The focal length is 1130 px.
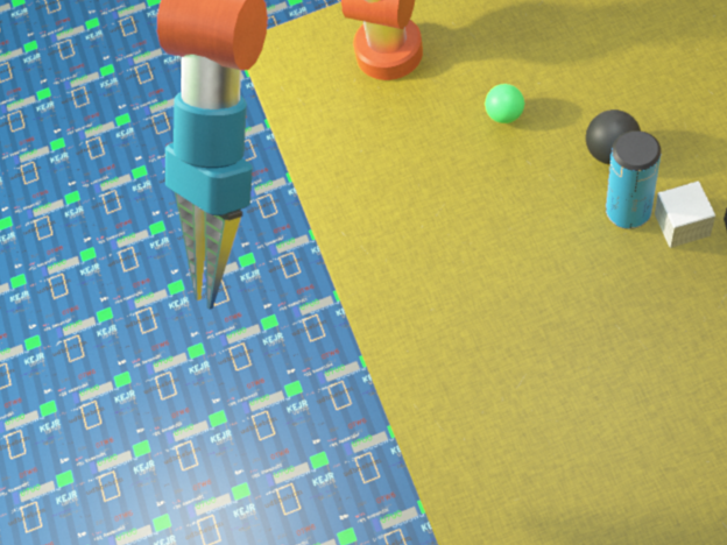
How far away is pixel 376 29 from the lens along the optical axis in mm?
1427

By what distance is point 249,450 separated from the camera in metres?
2.161

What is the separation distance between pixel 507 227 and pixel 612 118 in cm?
17.9

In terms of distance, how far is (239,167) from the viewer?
1.047 m

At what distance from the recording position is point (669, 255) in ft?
4.303

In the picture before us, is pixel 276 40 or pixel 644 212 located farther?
pixel 276 40

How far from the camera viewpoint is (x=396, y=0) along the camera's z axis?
4.489ft

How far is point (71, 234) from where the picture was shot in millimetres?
2456

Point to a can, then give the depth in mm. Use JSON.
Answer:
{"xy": [633, 178], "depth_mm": 1236}

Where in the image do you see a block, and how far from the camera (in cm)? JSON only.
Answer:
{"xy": [684, 214], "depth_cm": 127.9}

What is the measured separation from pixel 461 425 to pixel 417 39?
527mm

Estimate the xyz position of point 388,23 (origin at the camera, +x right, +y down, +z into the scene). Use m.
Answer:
(0.031, -0.308, 1.396)

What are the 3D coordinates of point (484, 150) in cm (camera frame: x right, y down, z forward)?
(15.2, -15.3, 141.6)

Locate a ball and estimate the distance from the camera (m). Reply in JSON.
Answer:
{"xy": [505, 104], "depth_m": 1.392}

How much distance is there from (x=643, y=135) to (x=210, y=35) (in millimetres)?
518

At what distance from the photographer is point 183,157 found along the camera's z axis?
1.037 meters

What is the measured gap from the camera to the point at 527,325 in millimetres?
1295

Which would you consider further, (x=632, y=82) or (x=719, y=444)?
(x=632, y=82)

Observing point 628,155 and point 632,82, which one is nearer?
point 628,155

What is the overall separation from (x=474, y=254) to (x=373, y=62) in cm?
30.2
